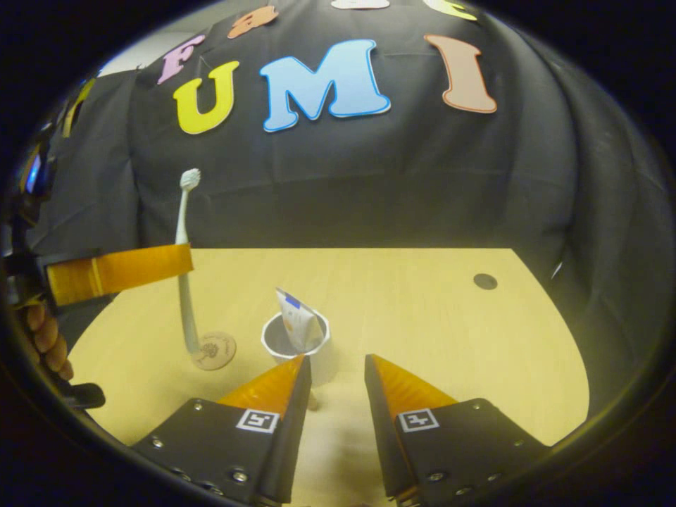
Operator: Range to the white round cup at column 298, row 346?
Robot: Roughly 19.3 centimeters.
Operator: Looking at this photo, is the light wooden desktop at column 424, row 317 or the point at column 387, row 172 farther from where the picture was taken?
Robot: The point at column 387, row 172 is more distant.
Operator: What's the depth of the point at column 324, row 306 in this frame?
Robot: Around 37.8 centimeters.
Operator: Quick one: depth of the point at column 320, row 389?
Robot: Estimated at 23.7 centimeters.
Operator: Along the viewing direction, how far away is the point at column 274, row 104?
Robot: That's 46.6 centimeters.
Operator: In terms of distance to the camera, which is greater: the point at column 313, row 351 or the point at column 488, row 218?
Robot: It's the point at column 488, row 218.
Operator: Estimate how far the light wooden desktop at column 424, row 317 lies from the white round cup at column 298, row 346 in the physical scene.
Robot: I'd say 22.0 centimeters.
